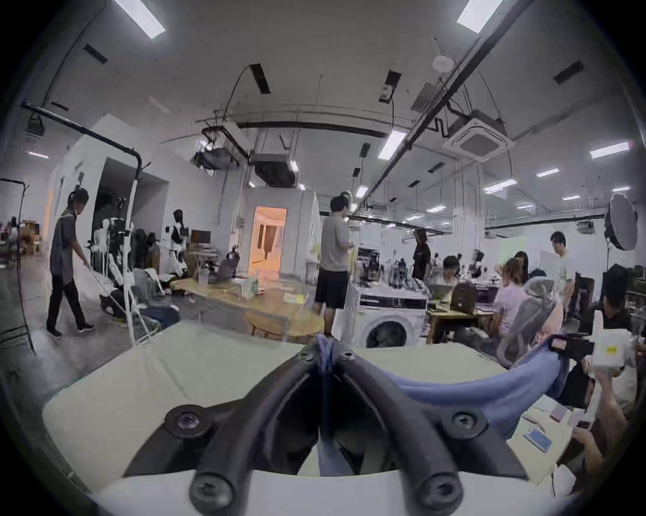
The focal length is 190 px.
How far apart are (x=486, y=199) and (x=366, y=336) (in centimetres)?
741.7

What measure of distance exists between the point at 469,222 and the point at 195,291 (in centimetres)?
743.0

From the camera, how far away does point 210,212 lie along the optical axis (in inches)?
201.50

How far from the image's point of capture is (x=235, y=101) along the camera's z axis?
4049 millimetres

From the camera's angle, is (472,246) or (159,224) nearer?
(159,224)

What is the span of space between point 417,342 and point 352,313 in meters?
0.623

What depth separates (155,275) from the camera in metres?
1.450

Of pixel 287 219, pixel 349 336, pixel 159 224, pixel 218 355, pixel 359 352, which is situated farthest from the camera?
pixel 287 219

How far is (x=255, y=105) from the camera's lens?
14.197 feet

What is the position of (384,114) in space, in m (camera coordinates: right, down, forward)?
(1.738, -4.100, 4.259)

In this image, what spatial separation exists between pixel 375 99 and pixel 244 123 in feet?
11.066

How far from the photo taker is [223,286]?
136.2cm

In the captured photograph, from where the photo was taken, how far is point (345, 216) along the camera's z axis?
2.204 m

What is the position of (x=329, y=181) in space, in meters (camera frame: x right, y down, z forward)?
(0.271, -3.636, 8.576)

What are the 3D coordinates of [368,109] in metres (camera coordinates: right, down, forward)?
(1.261, -4.170, 4.167)

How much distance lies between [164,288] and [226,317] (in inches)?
55.69

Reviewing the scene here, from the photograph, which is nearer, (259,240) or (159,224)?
(159,224)

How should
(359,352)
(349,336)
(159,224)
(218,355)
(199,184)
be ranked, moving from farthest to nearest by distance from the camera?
1. (199,184)
2. (159,224)
3. (349,336)
4. (359,352)
5. (218,355)

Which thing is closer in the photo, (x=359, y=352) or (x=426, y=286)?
(x=359, y=352)

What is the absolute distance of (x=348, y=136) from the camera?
580.0cm

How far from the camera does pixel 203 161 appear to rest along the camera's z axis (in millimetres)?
4412

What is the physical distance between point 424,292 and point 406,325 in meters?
0.413

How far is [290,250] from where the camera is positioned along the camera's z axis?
625.0 cm
